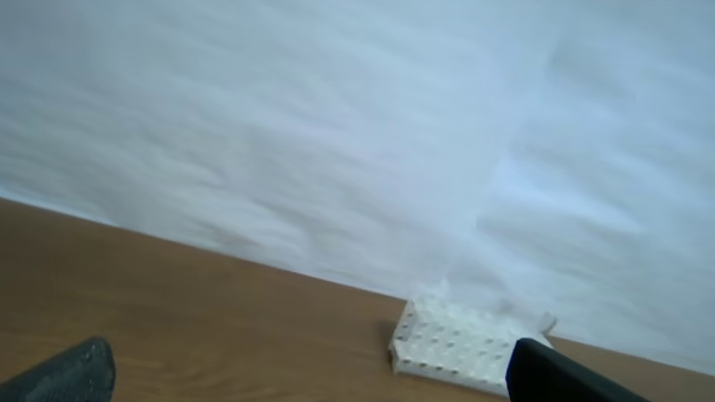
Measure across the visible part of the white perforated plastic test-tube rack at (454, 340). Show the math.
Actual span ≈ 10.1 cm
Edge pixels: (463, 385), (475, 310)
Span in the image = √((475 − 463)² + (385 − 310)²) = 76 px
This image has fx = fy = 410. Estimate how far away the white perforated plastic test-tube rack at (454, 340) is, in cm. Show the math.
Depth = focal length × actual span ÷ span in the image = 410 × 10.1 ÷ 76 = 54.5 cm
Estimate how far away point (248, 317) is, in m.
0.545
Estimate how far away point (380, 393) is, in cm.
48.0
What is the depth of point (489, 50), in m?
0.568
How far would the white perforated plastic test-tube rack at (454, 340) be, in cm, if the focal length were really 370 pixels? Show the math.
Depth = focal length × actual span ÷ span in the image = 370 × 10.1 ÷ 76 = 49.2 cm
